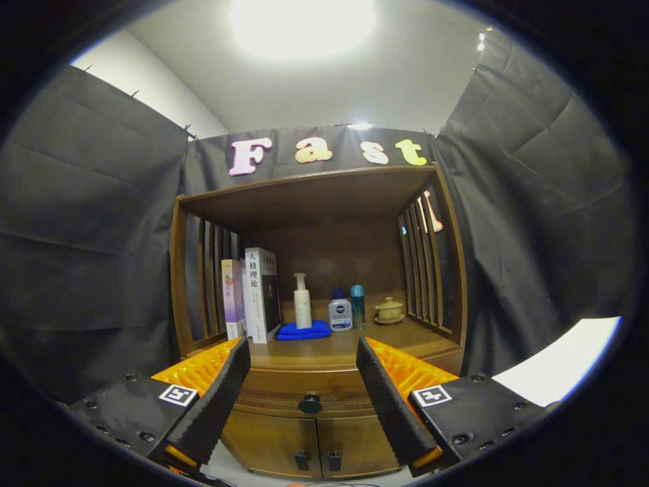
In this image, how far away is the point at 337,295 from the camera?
57.8cm

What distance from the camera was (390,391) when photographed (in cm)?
7.3

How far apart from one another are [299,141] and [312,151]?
145 millimetres

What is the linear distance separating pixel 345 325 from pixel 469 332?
882mm

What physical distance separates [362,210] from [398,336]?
1.302 ft

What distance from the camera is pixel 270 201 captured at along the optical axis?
502 millimetres

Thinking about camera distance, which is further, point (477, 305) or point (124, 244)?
point (477, 305)

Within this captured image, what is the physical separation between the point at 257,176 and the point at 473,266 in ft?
4.603

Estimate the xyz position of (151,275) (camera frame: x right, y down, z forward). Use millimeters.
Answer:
(-741, 153, 750)

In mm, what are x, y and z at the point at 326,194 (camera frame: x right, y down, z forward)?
(6, -128, 498)

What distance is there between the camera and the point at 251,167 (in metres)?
1.318

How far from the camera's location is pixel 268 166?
1.350 metres

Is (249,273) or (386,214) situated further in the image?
(386,214)

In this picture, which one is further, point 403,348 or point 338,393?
point 403,348

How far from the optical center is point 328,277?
695 millimetres

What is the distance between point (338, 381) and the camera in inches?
12.25

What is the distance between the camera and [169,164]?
40.41 inches

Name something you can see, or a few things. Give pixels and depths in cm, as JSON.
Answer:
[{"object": "book", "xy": [262, 303], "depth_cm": 49.4}, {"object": "shut drawer", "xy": [304, 391], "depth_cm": 31.1}]
